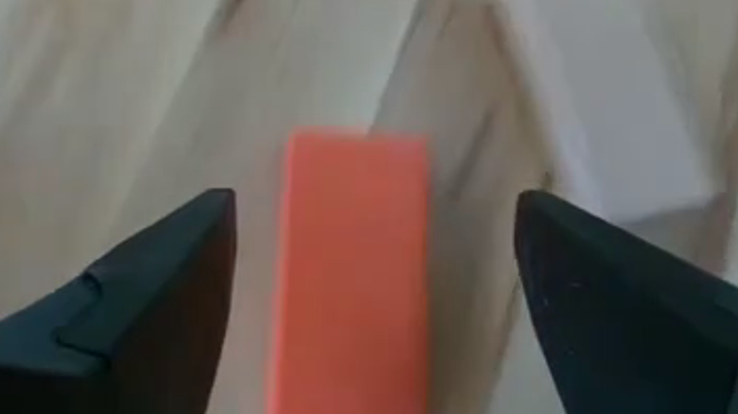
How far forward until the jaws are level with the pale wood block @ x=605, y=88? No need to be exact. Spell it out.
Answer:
Five centimetres
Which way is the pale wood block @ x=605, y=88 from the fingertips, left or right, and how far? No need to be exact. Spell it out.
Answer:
Right: five centimetres
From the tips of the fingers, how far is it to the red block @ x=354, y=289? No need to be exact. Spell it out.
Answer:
Three centimetres
